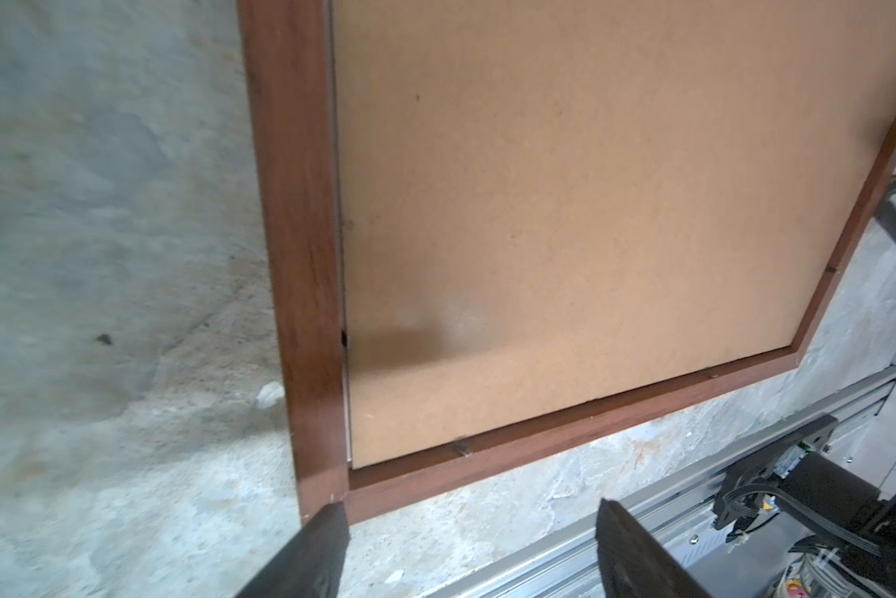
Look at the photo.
the brown backing board at (283,18) L-R distance from jaws: Left: 37 mm
the brown backing board at (283,18) axial distance ahead of gripper: 26 mm
